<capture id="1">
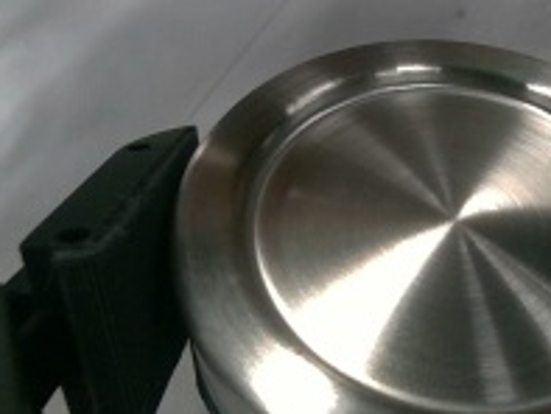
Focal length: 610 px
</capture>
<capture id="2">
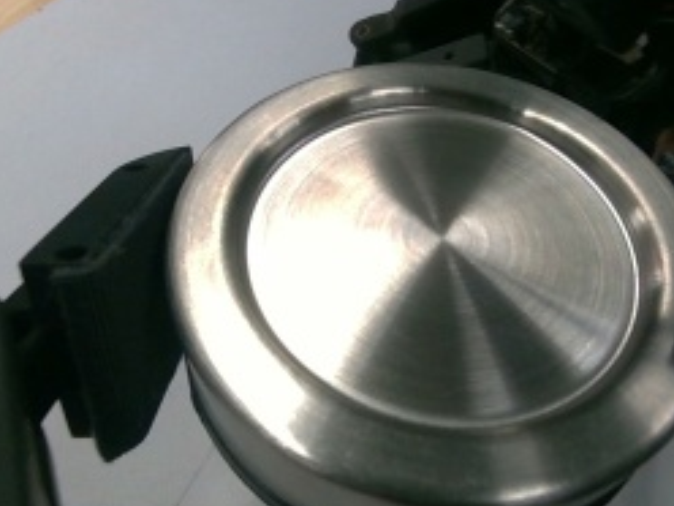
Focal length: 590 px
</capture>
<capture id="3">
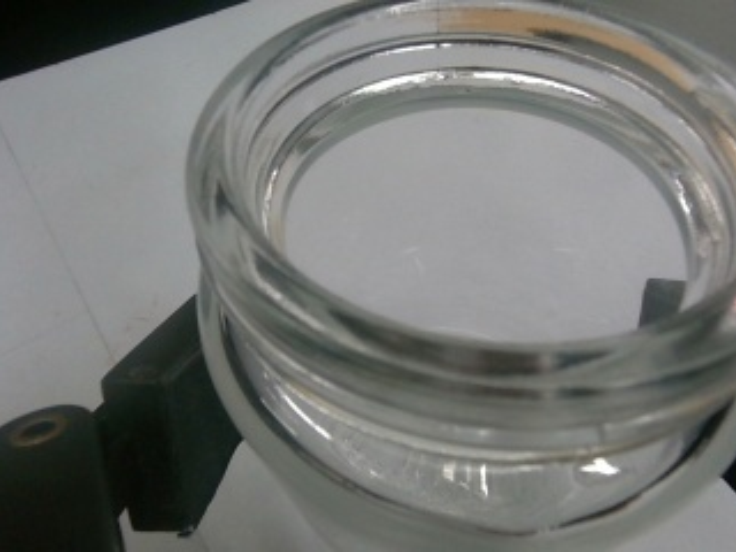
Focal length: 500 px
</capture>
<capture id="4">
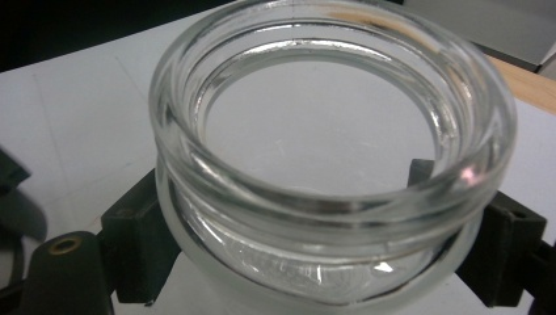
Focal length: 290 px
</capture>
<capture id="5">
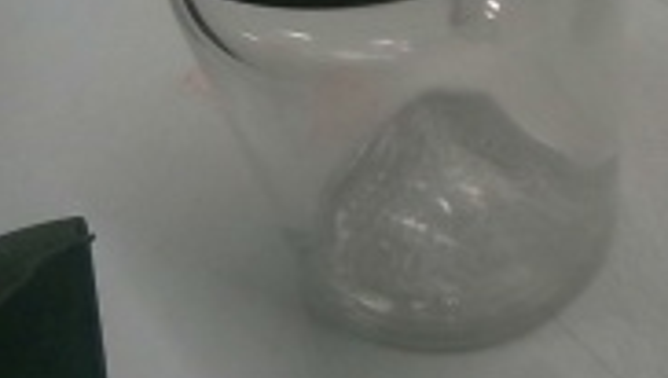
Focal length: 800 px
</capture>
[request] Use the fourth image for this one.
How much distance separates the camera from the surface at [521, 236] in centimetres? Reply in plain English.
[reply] Judging by eye, the surface at [521, 236] is 6.5 cm from the camera.
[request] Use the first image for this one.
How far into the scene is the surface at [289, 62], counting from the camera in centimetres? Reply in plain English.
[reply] The distance between the lens and the surface at [289, 62] is 17.0 cm.
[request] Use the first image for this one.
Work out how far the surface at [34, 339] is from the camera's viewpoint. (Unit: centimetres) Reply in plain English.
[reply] The depth of the surface at [34, 339] is 7.8 cm.
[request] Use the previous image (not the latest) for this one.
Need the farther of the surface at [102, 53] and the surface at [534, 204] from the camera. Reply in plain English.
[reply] Of the pair the surface at [102, 53] and the surface at [534, 204], the one farther out is the surface at [102, 53].
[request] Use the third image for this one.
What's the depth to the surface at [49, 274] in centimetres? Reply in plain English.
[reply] The surface at [49, 274] has a depth from the camera of 24.2 cm.
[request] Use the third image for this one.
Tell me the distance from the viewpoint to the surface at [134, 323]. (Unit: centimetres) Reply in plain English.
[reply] The depth of the surface at [134, 323] is 21.9 cm.
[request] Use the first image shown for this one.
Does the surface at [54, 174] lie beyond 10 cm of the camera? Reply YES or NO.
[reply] YES
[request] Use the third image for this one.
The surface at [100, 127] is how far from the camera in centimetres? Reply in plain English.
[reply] The camera is separated from the surface at [100, 127] by 31.9 cm.
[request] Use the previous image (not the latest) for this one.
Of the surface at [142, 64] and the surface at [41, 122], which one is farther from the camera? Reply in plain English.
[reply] Comparing how far the surface at [41, 122] and the surface at [142, 64] are from the camera, the farther is the surface at [142, 64].
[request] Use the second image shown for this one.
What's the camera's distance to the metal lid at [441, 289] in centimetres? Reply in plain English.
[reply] The z-distance from the camera to the metal lid at [441, 289] is 8.1 cm.
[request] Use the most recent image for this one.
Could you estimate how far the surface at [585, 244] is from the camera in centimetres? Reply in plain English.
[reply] From the lens, the surface at [585, 244] is about 17.5 cm away.
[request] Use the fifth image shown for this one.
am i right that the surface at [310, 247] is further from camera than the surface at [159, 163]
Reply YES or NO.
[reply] NO
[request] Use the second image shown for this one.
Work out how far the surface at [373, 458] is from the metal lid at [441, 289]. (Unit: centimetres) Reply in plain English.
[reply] From the surface at [373, 458] to the metal lid at [441, 289] it is 2.5 cm.
